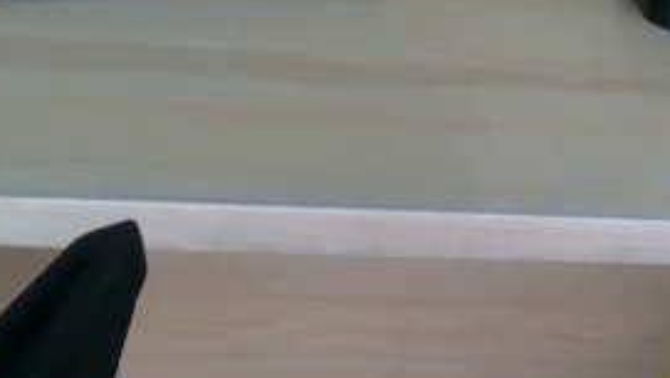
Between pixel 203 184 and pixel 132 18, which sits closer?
pixel 203 184

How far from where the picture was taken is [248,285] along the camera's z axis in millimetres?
858

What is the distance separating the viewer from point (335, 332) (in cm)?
89.6

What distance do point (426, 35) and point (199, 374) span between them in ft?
2.086

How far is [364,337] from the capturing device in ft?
2.955

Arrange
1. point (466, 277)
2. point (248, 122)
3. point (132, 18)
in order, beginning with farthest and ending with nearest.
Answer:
point (466, 277) > point (132, 18) > point (248, 122)

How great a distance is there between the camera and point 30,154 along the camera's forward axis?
309 mm

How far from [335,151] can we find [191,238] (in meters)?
0.064

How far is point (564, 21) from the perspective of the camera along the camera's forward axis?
43.2 cm

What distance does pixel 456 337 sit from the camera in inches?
35.39

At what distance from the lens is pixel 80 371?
10.4cm

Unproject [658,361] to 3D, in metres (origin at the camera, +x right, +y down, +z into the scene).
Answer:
(0.378, 0.203, 0.908)

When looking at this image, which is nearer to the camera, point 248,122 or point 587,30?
point 248,122

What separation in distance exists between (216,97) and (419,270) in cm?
53.4

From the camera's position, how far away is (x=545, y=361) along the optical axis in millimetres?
915

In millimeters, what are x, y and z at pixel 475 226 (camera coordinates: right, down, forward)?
(49, 14, 284)

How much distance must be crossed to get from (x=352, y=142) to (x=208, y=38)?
11.3 cm

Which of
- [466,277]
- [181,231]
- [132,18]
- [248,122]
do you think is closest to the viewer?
[181,231]

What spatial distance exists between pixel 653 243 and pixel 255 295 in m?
0.623

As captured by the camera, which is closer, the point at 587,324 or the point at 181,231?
the point at 181,231

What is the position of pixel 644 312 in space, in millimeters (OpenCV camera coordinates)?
(344, 139, 873)

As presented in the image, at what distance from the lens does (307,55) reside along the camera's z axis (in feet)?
1.256

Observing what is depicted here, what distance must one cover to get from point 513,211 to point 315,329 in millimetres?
637
